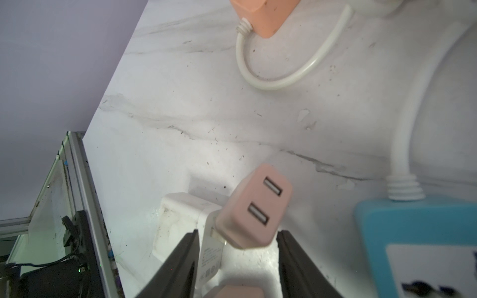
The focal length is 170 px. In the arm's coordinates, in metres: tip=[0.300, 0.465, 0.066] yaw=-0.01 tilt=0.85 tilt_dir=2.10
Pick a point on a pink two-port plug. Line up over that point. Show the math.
Pink two-port plug: pixel (254, 211)
Spot straight below the gripper: (236, 240)
Error right in the picture ≈ 0.014 m
Error up in the picture ≈ 0.017 m
Picture right, in the arm's axes = (cos(yaw), sin(yaw)) = (cos(-0.01), sin(-0.01)) = (1.000, -0.010)
Picture up, in the arm's axes = (-sin(yaw), cos(yaw)) = (0.010, 1.000)
Move = error right × picture right + error up × picture up = 0.014 × (1.000, -0.010) + 0.017 × (0.010, 1.000) = (0.014, 0.017) m
New position = tip + move = (0.300, 0.465) + (0.014, 0.017) = (0.314, 0.482) m
Length of the move = √(0.014² + 0.017²) = 0.022 m
Lined up already (within 0.02 m)? 0.022 ≥ 0.02, so no
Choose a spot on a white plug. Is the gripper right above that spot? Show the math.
White plug: pixel (186, 214)
Spot straight below the gripper: (236, 240)
Error right in the picture ≈ -0.056 m
Error up in the picture ≈ 0.008 m
Picture right, in the arm's axes = (cos(yaw), sin(yaw)) = (cos(-0.01), sin(-0.01)) = (1.000, -0.010)
Picture up, in the arm's axes = (-sin(yaw), cos(yaw)) = (0.010, 1.000)
Move = error right × picture right + error up × picture up = -0.056 × (1.000, -0.010) + 0.008 × (0.010, 1.000) = (-0.056, 0.009) m
New position = tip + move = (0.300, 0.465) + (-0.056, 0.009) = (0.244, 0.474) m
Length of the move = √((-0.056)² + 0.009²) = 0.057 m
Lined up (within 0.02 m)? 0.057 ≥ 0.02, so no
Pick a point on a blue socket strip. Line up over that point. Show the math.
Blue socket strip: pixel (418, 237)
Spot straight below the gripper: (236, 240)
Error right in the picture ≈ 0.080 m
Error up in the picture ≈ 0.009 m
Picture right, in the arm's axes = (cos(yaw), sin(yaw)) = (cos(-0.01), sin(-0.01)) = (1.000, -0.010)
Picture up, in the arm's axes = (-sin(yaw), cos(yaw)) = (0.010, 1.000)
Move = error right × picture right + error up × picture up = 0.080 × (1.000, -0.010) + 0.009 × (0.010, 1.000) = (0.080, 0.008) m
New position = tip + move = (0.300, 0.465) + (0.080, 0.008) = (0.380, 0.473) m
Length of the move = √(0.080² + 0.008²) = 0.080 m
Lined up already (within 0.02 m)? 0.080 ≥ 0.02, so no
